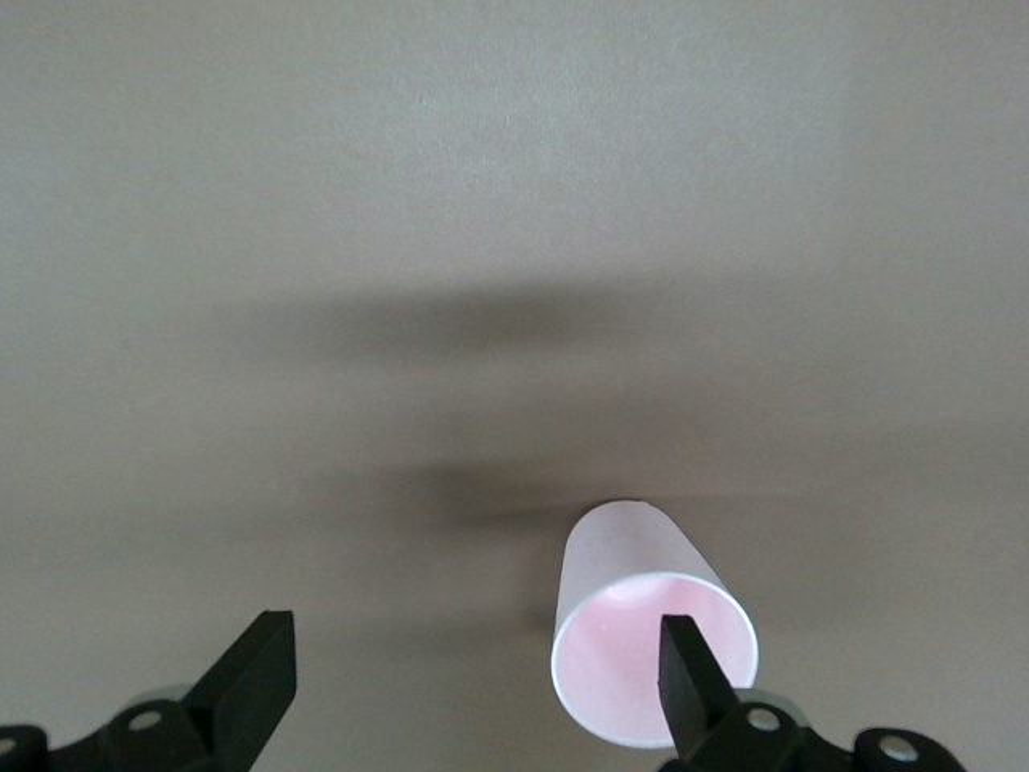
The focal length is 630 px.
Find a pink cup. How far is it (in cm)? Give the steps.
Pixel: (634, 571)
Edge pixels: (554, 685), (710, 569)
Size in the image = √((710 − 554)² + (685 − 569)²) = 194 px
Actual size ≈ 7.4 cm
Distance = focal length × actual size ÷ size in the image = 630 × 7.4 ÷ 194 = 24.0 cm
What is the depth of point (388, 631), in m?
0.32
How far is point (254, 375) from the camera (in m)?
0.28
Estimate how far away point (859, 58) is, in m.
0.24
